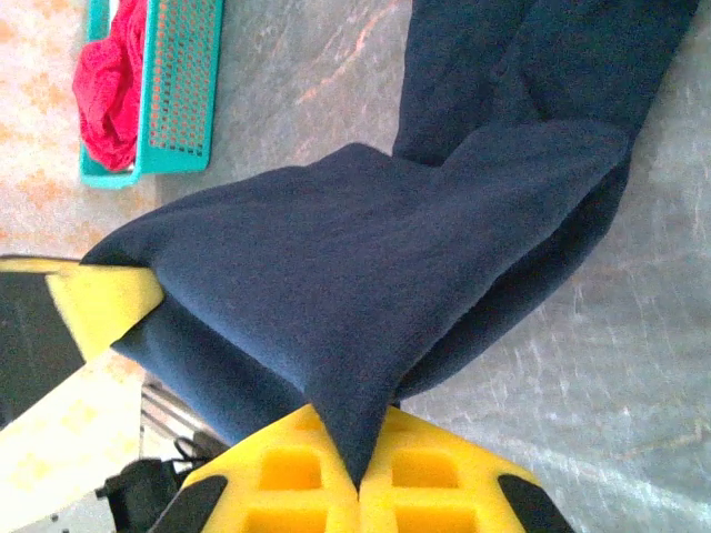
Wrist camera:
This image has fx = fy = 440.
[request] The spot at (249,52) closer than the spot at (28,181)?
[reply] yes
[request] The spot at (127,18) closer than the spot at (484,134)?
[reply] no
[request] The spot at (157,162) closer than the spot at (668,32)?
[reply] no
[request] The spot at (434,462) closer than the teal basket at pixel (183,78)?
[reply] yes
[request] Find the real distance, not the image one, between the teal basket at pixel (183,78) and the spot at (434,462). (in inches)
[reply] around 23.3 inches
